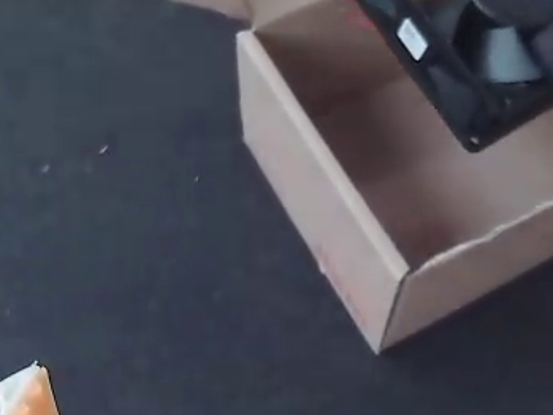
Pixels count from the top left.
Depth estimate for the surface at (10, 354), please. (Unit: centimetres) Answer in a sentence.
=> The surface at (10, 354) sits 38.4 cm from the camera.
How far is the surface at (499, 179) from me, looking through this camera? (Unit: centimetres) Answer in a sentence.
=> The distance from the camera to the surface at (499, 179) is 41.9 cm.
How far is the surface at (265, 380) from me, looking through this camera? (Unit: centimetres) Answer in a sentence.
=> The surface at (265, 380) has a depth from the camera of 37.8 cm.
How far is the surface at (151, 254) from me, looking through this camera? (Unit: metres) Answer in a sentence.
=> The estimated depth of the surface at (151, 254) from the camera is 0.407 m.
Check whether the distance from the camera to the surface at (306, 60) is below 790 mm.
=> Yes
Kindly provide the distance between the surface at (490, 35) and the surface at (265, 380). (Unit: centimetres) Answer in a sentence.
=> The distance of the surface at (490, 35) from the surface at (265, 380) is about 18.1 cm.
